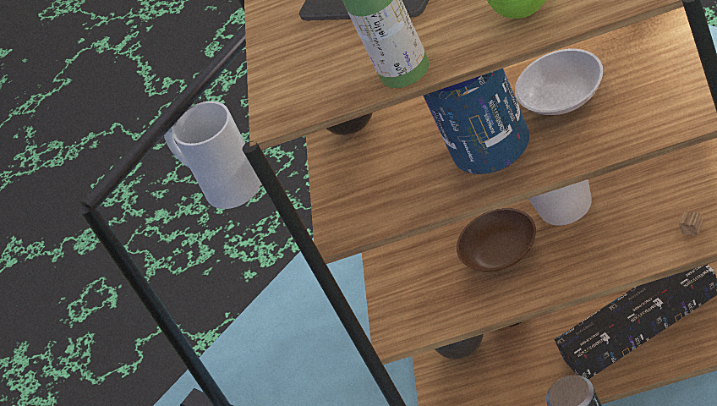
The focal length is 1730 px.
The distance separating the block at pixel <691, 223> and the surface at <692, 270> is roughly 0.6 feet.
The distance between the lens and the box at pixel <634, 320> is 6.6 feet.
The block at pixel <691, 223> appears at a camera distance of 6.2 feet.
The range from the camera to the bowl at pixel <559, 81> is 6.1 feet.
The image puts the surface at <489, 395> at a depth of 6.8 feet.
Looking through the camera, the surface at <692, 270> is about 6.7 feet away.
